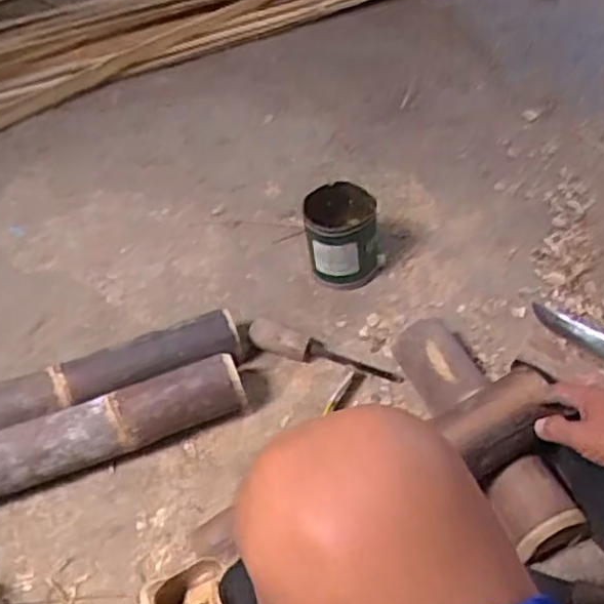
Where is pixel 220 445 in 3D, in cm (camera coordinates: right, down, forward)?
(-9.9, 17.5, 85.7)

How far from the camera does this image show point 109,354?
876 millimetres

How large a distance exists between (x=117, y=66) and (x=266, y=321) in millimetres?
732

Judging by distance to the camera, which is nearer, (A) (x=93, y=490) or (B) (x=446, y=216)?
(A) (x=93, y=490)

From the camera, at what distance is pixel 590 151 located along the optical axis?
1176 millimetres

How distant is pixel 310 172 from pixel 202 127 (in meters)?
0.242

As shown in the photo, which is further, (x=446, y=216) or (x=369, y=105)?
(x=369, y=105)

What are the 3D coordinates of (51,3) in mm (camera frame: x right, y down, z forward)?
(-522, -622, 1495)

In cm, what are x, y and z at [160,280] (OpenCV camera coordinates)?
(-21.1, -3.2, 105.6)

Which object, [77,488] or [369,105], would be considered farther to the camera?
[369,105]

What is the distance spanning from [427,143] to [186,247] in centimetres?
45.7

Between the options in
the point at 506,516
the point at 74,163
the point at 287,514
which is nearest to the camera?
the point at 287,514

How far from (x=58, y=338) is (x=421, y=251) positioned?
0.542 meters

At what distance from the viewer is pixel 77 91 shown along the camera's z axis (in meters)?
1.357

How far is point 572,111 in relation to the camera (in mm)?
1240

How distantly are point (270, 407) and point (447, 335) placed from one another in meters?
0.245

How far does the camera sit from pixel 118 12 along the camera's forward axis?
56.04 inches

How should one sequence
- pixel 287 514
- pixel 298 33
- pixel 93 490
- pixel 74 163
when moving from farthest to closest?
1. pixel 298 33
2. pixel 74 163
3. pixel 93 490
4. pixel 287 514

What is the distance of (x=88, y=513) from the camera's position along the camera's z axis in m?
0.812

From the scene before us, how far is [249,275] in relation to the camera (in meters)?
1.047

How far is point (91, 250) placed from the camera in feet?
3.515

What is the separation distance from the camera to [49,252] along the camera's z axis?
3.568ft

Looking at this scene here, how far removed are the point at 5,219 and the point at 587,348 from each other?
912 mm
